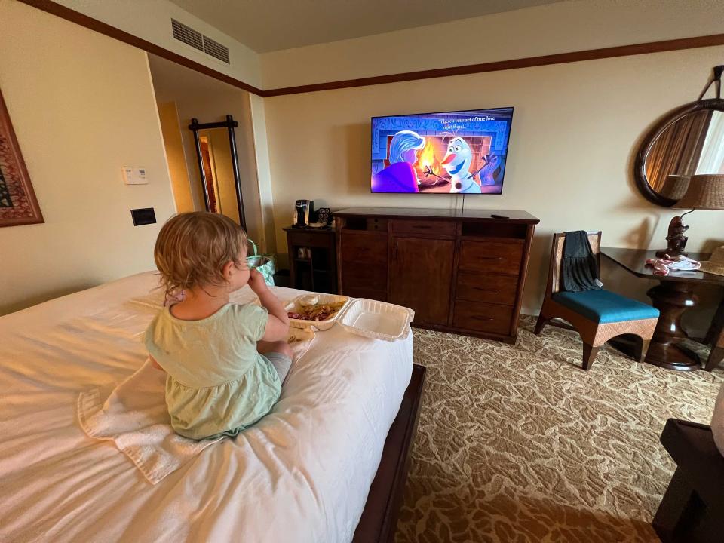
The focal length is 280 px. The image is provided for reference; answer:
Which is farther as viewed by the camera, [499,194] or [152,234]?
[499,194]

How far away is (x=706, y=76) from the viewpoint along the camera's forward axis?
6.45ft

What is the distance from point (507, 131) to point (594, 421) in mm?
2082

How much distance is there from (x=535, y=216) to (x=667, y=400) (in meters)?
1.54

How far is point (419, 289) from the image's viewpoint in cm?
246

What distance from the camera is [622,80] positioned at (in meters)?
2.10

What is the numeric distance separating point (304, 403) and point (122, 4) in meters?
2.65

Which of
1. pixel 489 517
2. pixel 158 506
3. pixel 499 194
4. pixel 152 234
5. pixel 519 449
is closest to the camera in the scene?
pixel 158 506

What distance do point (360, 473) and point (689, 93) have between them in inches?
126

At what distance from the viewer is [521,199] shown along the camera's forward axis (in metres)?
2.51

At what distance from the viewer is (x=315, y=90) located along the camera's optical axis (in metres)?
2.78

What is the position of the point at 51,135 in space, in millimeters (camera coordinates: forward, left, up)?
(1569, 1716, 753)

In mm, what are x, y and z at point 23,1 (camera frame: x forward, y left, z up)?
(1429, 1706, 1361)

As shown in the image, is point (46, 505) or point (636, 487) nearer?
point (46, 505)

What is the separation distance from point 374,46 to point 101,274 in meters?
2.80

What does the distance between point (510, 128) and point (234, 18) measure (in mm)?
2412

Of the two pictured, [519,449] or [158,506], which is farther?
[519,449]

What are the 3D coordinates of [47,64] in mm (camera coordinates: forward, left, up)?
(1528, 1695, 1115)

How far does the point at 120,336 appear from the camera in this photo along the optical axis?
117 centimetres

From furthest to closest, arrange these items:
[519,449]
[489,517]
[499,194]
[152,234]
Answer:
[499,194], [152,234], [519,449], [489,517]

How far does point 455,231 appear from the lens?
2.23 m

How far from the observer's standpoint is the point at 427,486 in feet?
4.18

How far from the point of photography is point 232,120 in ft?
9.33
